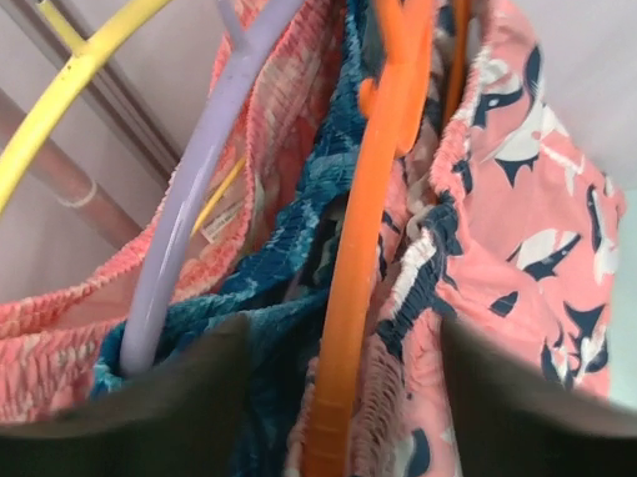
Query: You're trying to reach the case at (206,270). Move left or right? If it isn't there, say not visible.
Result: not visible
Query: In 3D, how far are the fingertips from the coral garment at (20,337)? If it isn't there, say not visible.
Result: 134 millimeters from the fingertips.
